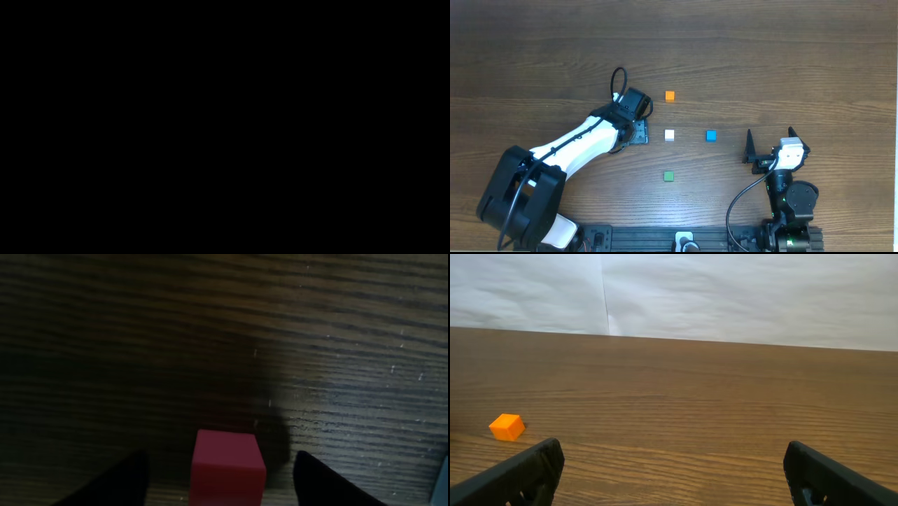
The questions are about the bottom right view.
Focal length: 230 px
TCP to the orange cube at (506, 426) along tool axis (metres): 0.167
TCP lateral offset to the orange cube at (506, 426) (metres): left 0.230
